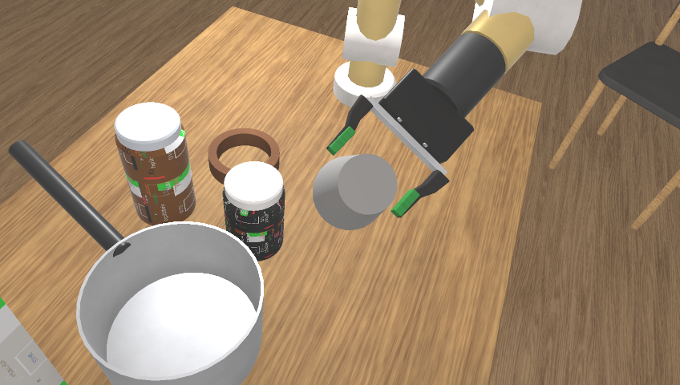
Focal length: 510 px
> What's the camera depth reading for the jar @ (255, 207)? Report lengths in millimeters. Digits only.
547
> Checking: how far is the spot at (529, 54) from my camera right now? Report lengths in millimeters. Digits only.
2658
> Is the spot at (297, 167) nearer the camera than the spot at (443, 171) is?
no
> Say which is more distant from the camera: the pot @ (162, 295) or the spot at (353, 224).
pot @ (162, 295)
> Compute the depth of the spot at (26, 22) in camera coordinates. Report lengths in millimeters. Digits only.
2366
